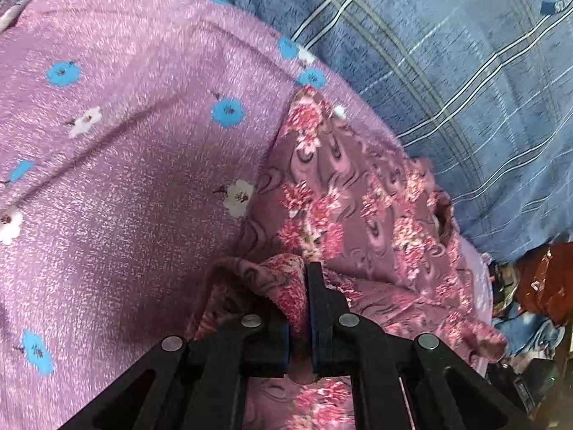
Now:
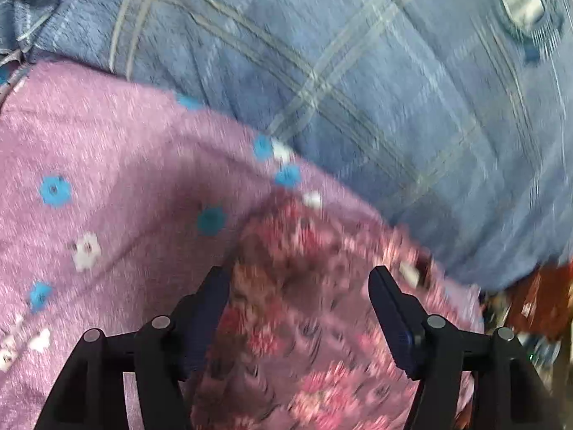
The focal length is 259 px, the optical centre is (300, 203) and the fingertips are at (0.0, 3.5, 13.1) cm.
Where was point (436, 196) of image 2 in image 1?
[459, 128]
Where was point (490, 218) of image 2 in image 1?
[509, 169]
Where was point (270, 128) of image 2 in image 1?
[295, 32]
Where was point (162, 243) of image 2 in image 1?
[171, 124]
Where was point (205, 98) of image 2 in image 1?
[231, 0]
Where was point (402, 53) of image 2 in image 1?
out of view
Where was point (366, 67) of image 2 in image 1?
out of view
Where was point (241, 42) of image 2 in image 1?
out of view
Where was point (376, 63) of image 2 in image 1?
out of view
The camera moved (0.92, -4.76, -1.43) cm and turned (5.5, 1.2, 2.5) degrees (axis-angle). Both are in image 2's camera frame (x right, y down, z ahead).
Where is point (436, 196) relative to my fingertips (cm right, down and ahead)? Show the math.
In image 1: (459, 128)
Lens distortion: too large to triangulate
Depth ≈ 22.1 cm
Right of the camera ≈ 12.9 cm
Down from the camera ≈ -0.6 cm
From the fingertips = (right, down, depth) - fingertips = (12.9, -0.6, 22.1) - (0.0, 3.5, 13.1) = (12.9, -4.1, 9.0) cm
Would the fingertips close on that exact spot? no
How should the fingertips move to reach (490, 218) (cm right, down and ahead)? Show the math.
In image 1: (509, 169)
Lens distortion: too large to triangulate
Depth ≈ 25.3 cm
Right of the camera ≈ 23.1 cm
Down from the camera ≈ 1.9 cm
From the fingertips = (right, down, depth) - fingertips = (23.1, 1.9, 25.3) - (0.0, 3.5, 13.1) = (23.1, -1.6, 12.2) cm
Would the fingertips close on that exact spot? no
